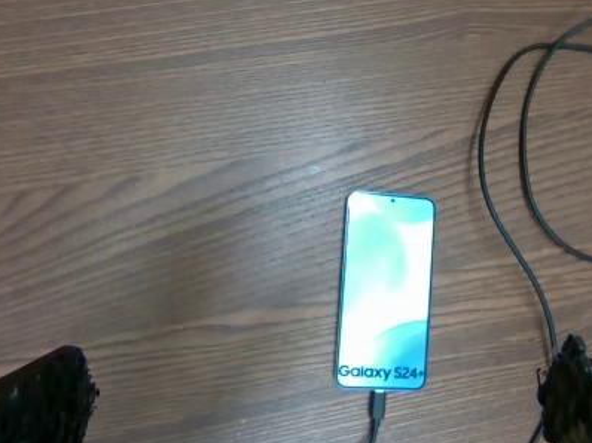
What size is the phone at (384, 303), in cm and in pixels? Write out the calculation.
True size ~ 15.7 cm
Opposite edges: (380, 388), (391, 194)
Size in pixels = sqrt((391 - 380)**2 + (388 - 194)**2) = 194 px
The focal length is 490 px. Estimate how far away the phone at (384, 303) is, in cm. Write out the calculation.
Depth = focal length * true size / size in pixels = 490 * 15.7 / 194 = 39.7 cm
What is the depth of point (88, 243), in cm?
36.9
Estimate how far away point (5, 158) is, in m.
0.36
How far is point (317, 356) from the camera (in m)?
0.39
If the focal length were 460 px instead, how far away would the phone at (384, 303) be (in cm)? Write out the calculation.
Depth = focal length * true size / size in pixels = 460 * 15.7 / 194 = 37.2 cm
